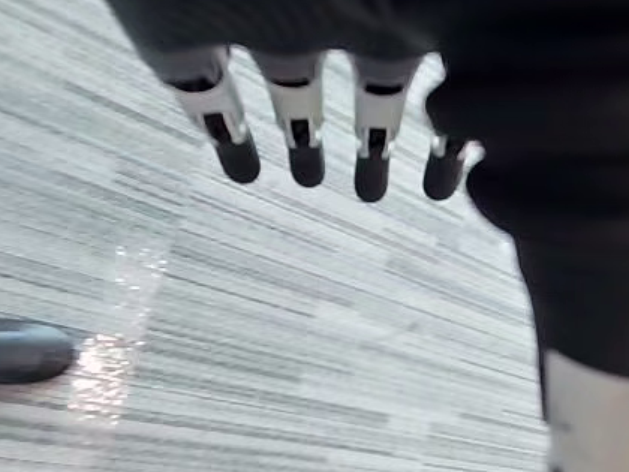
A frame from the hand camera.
[request] Compute the depth difference, the spot at x=424, y=453 minus the spot at x=122, y=259.
1: 12.1 cm
2: 6.5 cm
[reply] 1
[request] Does the spot at x=435, y=41 fall at a range of less than 10 cm from the camera?
1: No
2: Yes
[reply] 2
[request] Give the depth of the spot at x=261, y=134 relative to the camera.
1: 68.2 cm
2: 126.9 cm
3: 236.0 cm
[reply] 1
